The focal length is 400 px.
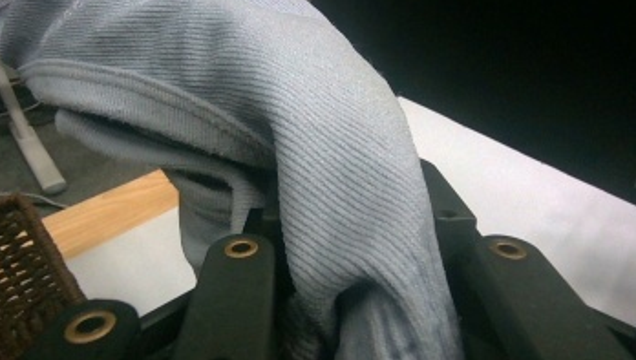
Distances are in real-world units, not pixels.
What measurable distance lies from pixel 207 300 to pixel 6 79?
169.4 centimetres

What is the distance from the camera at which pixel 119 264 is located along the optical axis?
0.378 metres

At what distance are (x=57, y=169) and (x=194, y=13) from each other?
1617 mm

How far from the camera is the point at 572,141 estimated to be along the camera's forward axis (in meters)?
0.870

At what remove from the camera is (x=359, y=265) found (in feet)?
0.217

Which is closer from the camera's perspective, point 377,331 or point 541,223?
point 377,331

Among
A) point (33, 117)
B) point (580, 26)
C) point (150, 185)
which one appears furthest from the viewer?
point (33, 117)

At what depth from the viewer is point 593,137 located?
0.836m

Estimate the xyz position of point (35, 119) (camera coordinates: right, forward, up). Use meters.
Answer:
(-1.178, 1.629, 0.252)

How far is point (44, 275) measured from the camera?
1.036ft

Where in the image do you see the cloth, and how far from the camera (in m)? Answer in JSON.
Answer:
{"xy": [293, 165], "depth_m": 0.070}

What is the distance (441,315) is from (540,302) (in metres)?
0.016

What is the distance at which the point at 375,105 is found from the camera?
0.259 feet

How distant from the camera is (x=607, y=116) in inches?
31.58

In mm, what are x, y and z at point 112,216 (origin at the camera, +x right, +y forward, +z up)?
(-235, 451, -42)

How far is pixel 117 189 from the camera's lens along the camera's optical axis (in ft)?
1.600

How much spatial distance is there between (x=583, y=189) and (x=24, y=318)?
0.638 m
